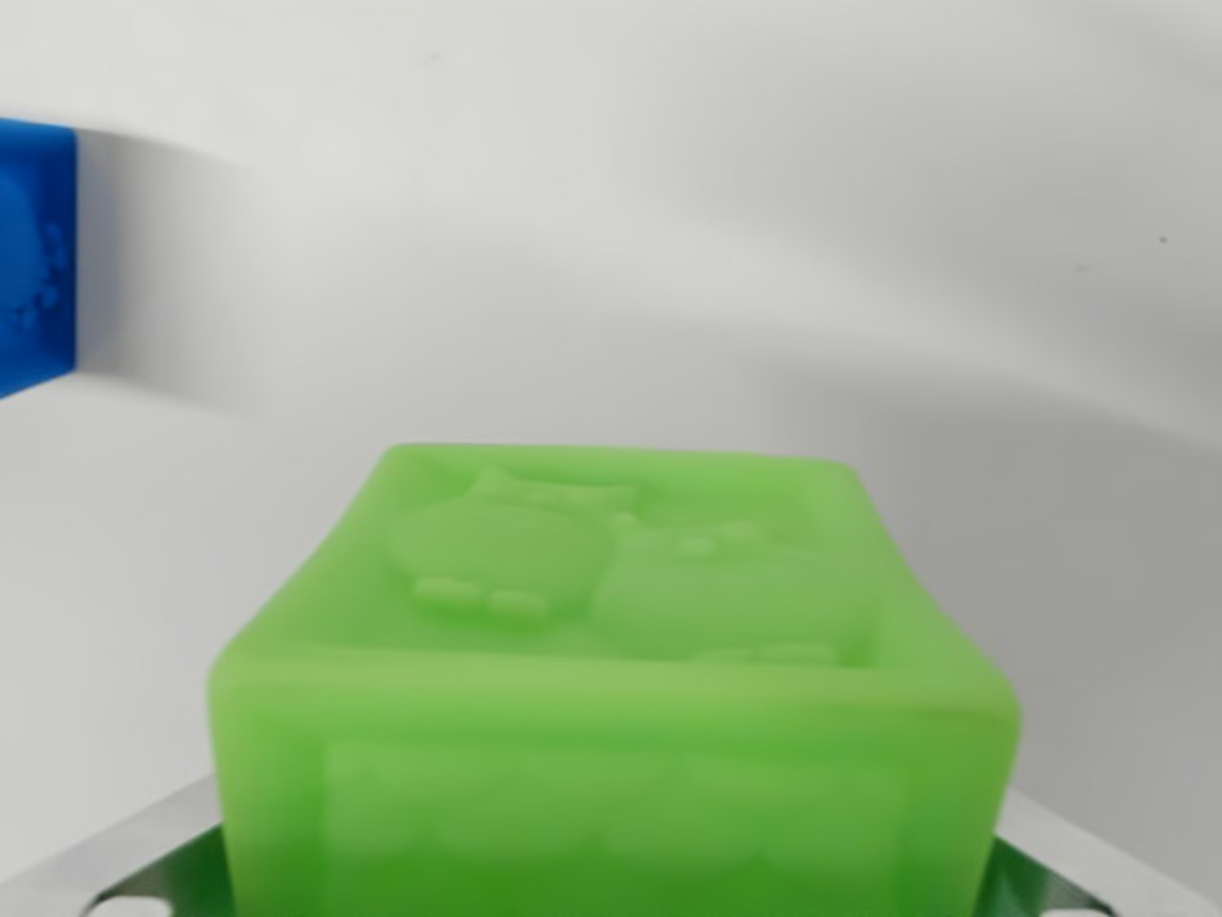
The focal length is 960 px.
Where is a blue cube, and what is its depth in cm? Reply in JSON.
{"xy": [35, 151], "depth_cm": 19.4}
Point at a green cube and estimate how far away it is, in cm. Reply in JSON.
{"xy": [821, 730], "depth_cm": 6.9}
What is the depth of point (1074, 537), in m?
0.23
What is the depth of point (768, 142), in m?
0.21
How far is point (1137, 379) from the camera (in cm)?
22.0
